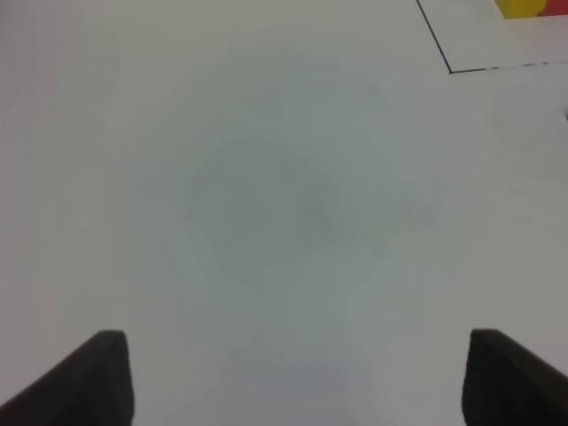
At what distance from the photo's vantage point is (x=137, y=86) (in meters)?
0.516

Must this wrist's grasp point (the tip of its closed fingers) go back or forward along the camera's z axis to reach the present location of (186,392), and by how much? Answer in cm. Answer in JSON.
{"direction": "forward", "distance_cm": 21.3}

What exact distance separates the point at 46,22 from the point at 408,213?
17.16 inches

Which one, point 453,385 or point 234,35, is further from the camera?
point 234,35

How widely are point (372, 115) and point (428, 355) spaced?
0.229 meters

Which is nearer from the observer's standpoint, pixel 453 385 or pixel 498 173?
pixel 453 385

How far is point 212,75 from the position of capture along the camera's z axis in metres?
0.525

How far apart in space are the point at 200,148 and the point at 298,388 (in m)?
0.226

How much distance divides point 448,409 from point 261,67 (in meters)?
0.355

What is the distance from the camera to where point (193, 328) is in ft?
1.193

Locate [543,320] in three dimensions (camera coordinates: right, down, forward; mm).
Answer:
(171, 70, 366)

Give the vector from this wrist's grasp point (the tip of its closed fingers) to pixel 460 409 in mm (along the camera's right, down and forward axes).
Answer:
(101, 87, 206)

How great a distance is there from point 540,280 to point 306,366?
17.9cm

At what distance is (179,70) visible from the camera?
530mm

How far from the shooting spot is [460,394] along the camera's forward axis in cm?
33.6

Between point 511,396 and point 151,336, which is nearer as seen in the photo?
point 511,396

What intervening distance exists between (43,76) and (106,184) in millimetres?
161

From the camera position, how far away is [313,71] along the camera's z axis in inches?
20.76

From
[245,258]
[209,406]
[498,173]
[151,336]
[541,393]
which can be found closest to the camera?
[541,393]

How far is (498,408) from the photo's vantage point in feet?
0.350

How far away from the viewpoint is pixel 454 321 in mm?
366

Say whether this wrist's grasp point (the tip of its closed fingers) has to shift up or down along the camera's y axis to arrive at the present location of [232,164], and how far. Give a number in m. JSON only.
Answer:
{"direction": "up", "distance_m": 0.074}

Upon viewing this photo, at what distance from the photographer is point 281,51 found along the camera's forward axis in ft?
1.792

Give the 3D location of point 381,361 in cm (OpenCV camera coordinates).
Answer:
(6.0, 9.4, 34.9)

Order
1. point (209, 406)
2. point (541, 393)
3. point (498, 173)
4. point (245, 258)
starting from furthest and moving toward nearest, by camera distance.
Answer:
point (498, 173)
point (245, 258)
point (209, 406)
point (541, 393)

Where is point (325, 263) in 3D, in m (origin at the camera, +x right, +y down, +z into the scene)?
(0.027, 0.034, 0.396)

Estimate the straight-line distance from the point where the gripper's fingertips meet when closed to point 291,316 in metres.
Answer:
0.249
